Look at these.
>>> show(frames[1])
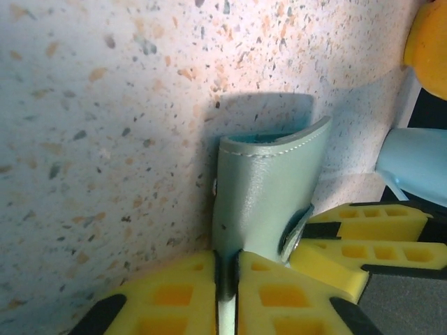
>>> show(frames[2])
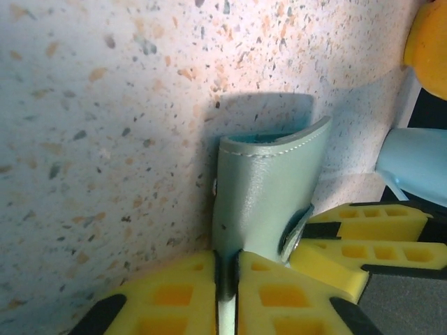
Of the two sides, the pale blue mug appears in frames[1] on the right.
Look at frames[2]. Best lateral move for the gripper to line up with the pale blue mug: right.
